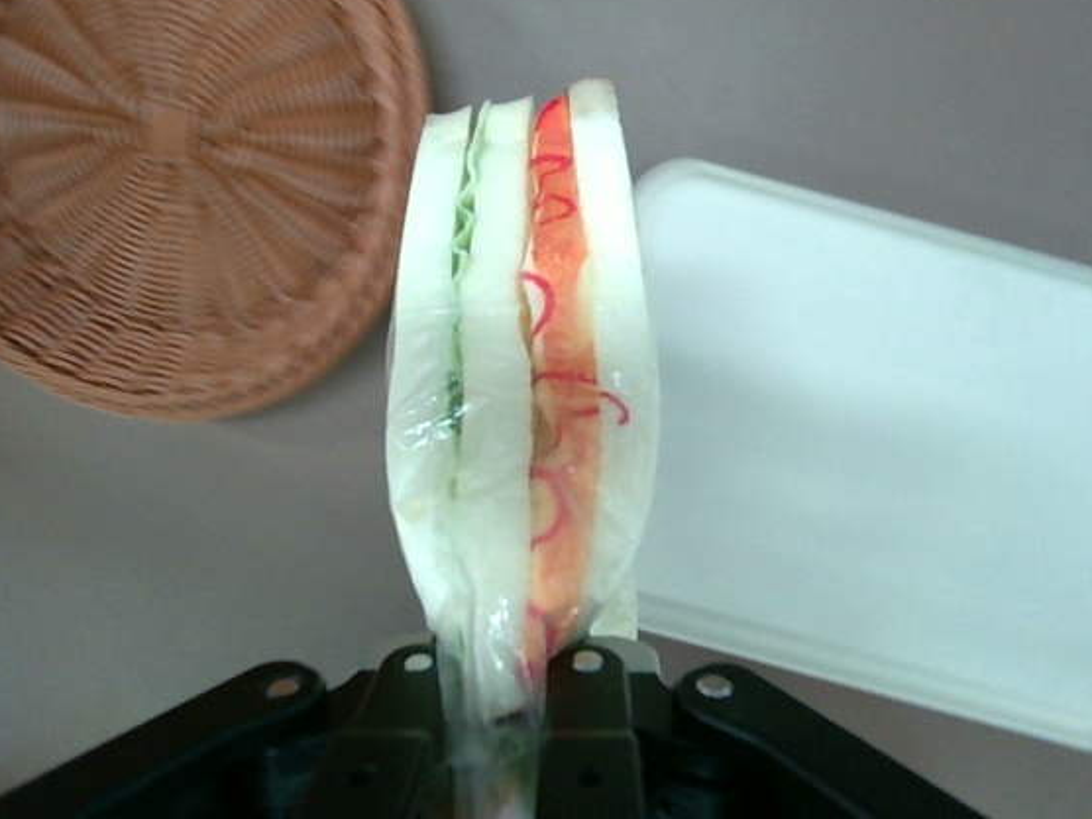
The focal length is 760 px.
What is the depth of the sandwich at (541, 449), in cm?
13.2
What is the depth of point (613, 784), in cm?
8.4
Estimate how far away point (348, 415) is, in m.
0.441
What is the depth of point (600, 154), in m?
0.159
